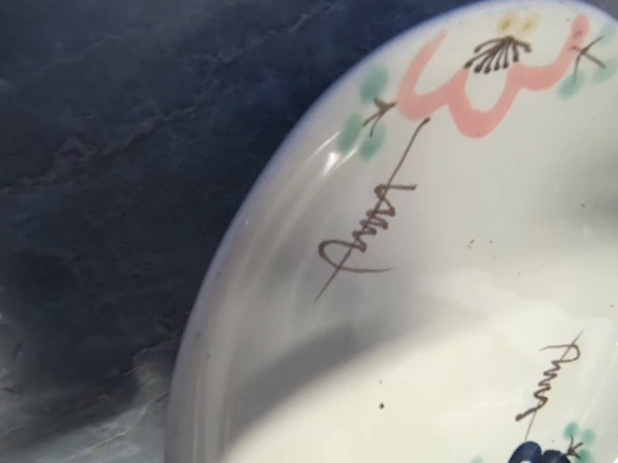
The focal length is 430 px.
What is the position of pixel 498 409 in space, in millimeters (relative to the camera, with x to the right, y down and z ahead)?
(72, 63, 154)

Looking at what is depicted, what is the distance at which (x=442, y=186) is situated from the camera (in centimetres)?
11.9

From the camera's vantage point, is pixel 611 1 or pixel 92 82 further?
pixel 611 1

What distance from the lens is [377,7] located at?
0.399ft

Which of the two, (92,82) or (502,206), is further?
(502,206)

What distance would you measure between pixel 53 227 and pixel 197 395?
0.050 m

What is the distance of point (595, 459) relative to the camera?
171 millimetres

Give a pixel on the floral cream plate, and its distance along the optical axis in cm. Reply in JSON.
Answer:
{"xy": [432, 287], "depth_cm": 12.8}

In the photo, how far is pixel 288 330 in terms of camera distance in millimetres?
106

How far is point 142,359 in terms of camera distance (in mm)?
117

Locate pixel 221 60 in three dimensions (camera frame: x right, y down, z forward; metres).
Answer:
(-0.021, -0.038, 0.110)

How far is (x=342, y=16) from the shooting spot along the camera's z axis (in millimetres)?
118

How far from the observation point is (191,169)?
0.112 m

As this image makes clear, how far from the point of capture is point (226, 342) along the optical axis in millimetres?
93

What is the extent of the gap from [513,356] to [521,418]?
0.095 ft

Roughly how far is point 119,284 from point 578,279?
15.3 cm

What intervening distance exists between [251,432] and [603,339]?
148mm

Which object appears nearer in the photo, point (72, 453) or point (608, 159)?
point (72, 453)
